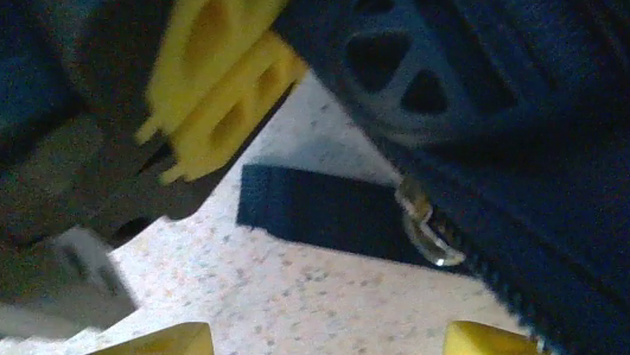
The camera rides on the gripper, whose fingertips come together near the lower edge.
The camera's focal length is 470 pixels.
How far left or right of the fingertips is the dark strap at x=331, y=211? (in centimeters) Right: 0.2 centimeters
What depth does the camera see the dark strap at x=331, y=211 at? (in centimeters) Roughly 16.4 centimeters
